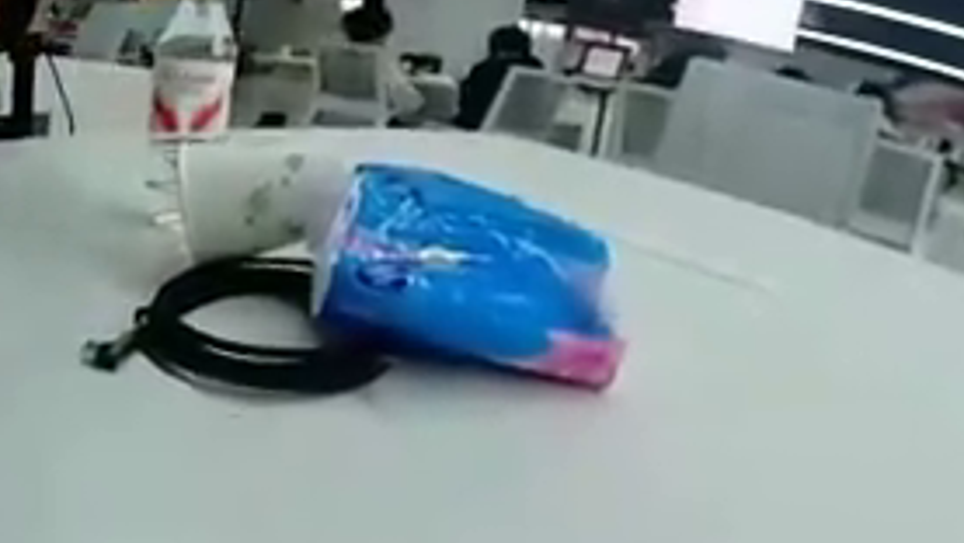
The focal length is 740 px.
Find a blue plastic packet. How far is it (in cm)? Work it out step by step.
Pixel: (440, 266)
Edges: (330, 232), (605, 308)
Size in the image = √((605 - 330)² + (308 - 232)²) = 285 px
Physical size ≈ 12.7 cm
Depth = focal length × physical size / size in the image = 740 × 12.7 / 285 = 33.0 cm
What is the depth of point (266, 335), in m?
0.331
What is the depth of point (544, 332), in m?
0.317
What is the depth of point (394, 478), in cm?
24.4
